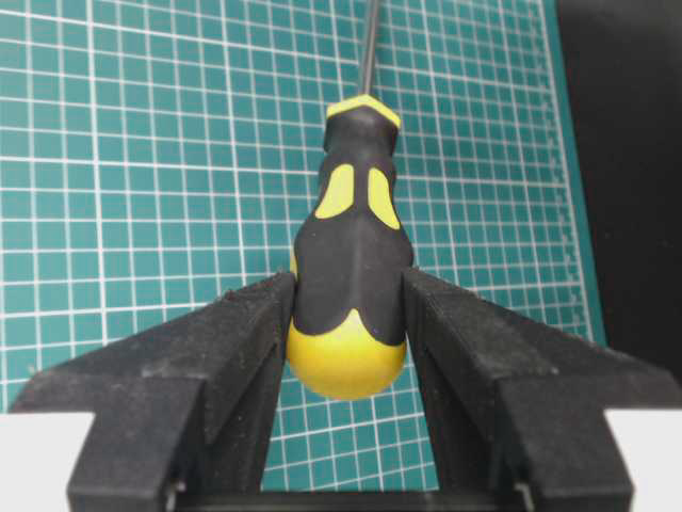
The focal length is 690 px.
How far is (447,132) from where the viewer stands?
0.30 meters

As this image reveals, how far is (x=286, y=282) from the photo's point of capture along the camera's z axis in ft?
0.48

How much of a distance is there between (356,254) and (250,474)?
0.174 ft

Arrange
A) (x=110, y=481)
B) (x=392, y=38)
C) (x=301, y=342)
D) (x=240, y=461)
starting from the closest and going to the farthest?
1. (x=110, y=481)
2. (x=240, y=461)
3. (x=301, y=342)
4. (x=392, y=38)

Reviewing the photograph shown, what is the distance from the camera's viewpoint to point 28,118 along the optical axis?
21.6 cm

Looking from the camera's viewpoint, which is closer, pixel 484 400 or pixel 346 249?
pixel 484 400

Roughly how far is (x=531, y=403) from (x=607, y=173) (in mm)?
307

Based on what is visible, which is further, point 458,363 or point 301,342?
point 301,342

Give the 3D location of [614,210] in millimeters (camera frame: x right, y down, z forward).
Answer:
(141, -28, 352)

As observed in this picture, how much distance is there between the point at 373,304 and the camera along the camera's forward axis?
0.15 metres

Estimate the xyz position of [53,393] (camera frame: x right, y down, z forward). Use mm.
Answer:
(-31, 14, 76)

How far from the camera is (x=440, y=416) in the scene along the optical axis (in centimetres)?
12.5

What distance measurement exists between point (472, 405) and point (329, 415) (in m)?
0.17

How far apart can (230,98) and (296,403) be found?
0.369ft

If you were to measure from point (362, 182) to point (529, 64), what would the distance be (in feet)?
0.67

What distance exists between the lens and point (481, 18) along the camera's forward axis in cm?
32.3

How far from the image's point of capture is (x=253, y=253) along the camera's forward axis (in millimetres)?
247

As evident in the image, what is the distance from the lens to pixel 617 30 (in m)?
0.37

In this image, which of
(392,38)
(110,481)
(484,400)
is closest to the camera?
(110,481)

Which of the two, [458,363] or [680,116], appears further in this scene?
[680,116]

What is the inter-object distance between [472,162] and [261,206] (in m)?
0.11

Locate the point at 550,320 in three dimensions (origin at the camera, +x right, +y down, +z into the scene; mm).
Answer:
(97, 25, 315)

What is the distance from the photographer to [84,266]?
218mm
